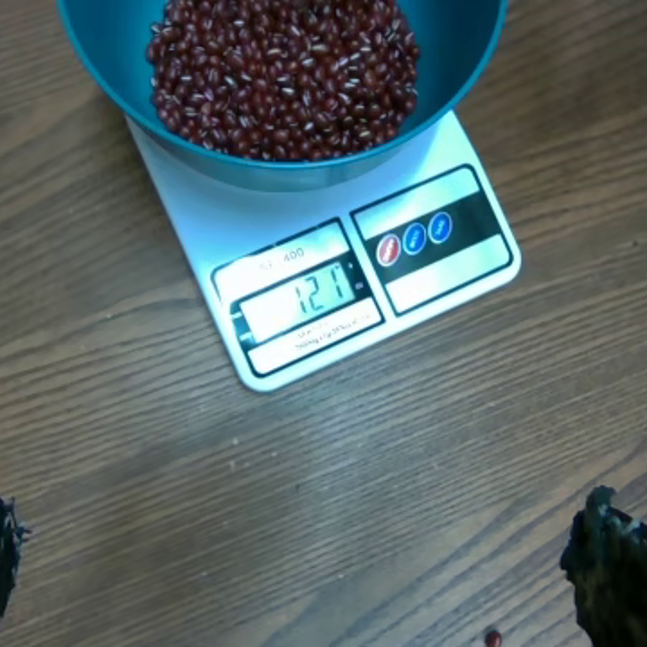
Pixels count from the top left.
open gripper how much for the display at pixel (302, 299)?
about 20mm
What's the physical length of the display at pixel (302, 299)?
about 51mm
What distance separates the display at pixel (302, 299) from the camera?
about 278mm
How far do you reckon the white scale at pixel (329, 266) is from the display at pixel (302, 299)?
about 20mm
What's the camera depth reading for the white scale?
about 280mm
